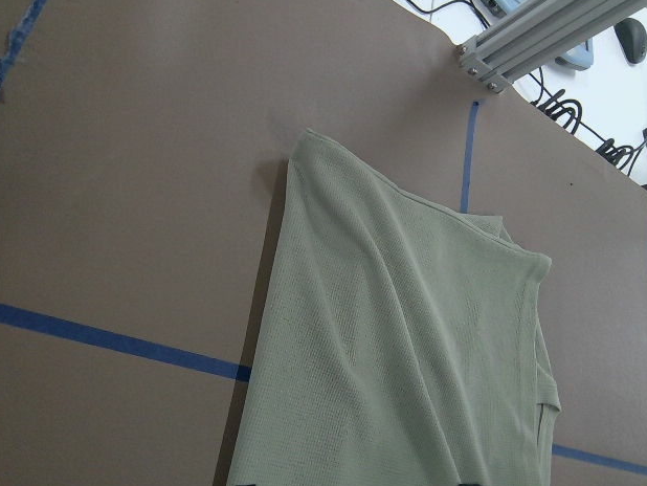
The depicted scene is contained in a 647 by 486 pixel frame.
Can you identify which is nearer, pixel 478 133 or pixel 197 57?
pixel 197 57

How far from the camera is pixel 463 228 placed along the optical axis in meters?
0.488

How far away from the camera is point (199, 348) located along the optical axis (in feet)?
1.051

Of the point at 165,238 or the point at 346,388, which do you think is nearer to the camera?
the point at 165,238

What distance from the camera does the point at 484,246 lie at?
50.0 cm

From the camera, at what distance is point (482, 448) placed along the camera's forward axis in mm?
431

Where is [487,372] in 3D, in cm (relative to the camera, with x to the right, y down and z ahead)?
(15.4, 12.2, 45.8)

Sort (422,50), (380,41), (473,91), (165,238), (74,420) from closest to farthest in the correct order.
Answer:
(74,420) < (165,238) < (380,41) < (422,50) < (473,91)

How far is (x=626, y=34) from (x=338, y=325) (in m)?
1.058

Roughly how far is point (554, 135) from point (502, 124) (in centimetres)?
10.7

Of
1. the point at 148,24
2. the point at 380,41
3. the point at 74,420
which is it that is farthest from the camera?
the point at 380,41

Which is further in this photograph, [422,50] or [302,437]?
[422,50]

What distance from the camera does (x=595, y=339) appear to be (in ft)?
1.888

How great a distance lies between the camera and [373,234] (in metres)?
0.423

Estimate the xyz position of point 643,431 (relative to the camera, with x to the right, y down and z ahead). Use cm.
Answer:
(39.0, 22.9, 59.0)

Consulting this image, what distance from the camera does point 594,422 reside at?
538 millimetres

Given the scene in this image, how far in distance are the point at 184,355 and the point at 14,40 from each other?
22.4 centimetres

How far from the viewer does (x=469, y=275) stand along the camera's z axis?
0.479 metres

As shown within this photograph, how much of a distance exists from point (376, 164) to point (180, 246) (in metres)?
0.200

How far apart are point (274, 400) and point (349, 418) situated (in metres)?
0.065

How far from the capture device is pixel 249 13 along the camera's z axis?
40.5 centimetres

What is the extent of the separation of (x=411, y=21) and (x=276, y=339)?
373mm

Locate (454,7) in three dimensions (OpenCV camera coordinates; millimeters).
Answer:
(204, -365, 755)
